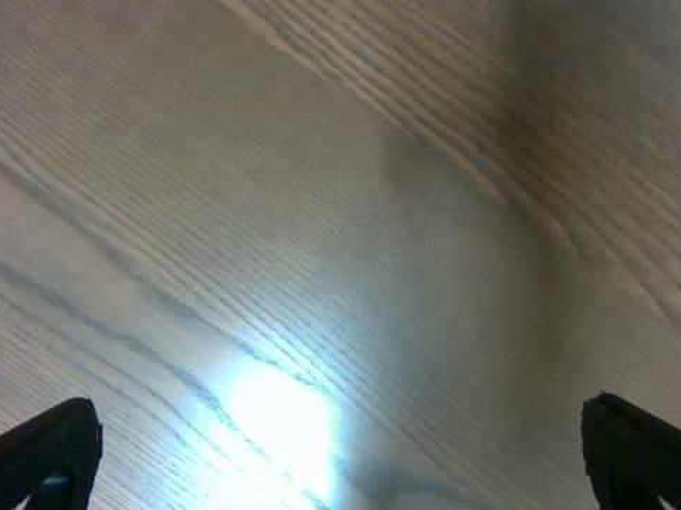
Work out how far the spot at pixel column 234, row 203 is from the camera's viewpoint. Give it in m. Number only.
0.332
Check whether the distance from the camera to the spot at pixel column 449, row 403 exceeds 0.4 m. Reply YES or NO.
NO
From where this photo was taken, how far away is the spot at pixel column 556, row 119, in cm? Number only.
31.4
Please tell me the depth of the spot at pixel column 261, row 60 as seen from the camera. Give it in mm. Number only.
327
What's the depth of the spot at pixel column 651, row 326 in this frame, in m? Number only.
0.314
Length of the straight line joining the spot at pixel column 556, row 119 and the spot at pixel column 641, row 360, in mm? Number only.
181
